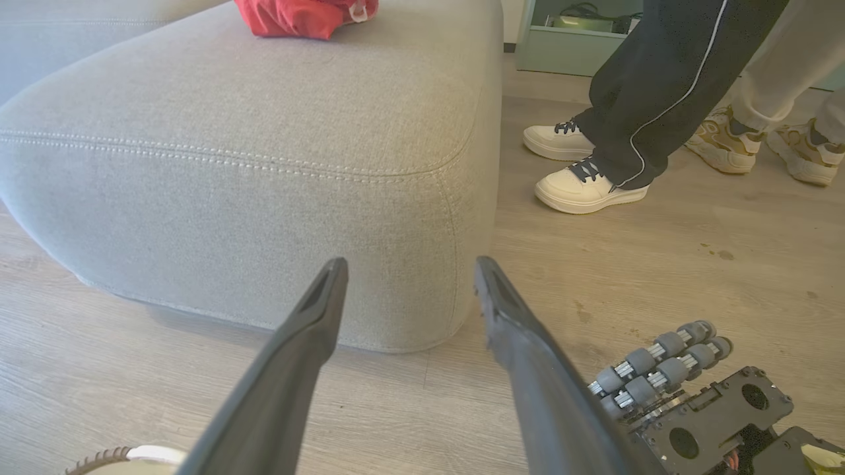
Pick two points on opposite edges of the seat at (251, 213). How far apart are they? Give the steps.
Physical size ≈ 33.0 cm
Endpoints: (251, 35), (251, 325)
Apparent size = 325 - 35 = 290 px
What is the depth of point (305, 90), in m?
0.283
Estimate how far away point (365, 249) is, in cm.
26.4
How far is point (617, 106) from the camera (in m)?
0.628
